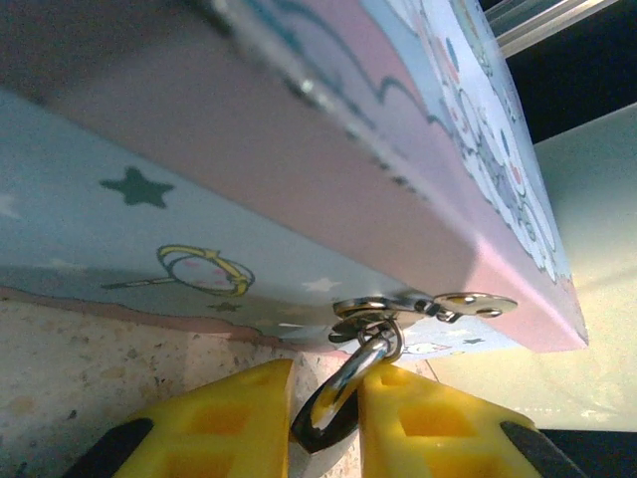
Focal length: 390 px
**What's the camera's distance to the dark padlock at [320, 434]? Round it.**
8 cm

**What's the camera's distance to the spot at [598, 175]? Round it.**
15 cm

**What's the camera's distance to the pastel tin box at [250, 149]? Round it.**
3 cm

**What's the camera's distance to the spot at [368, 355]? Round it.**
7 cm

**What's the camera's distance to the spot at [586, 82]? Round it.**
35 cm

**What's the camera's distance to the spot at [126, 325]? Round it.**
8 cm

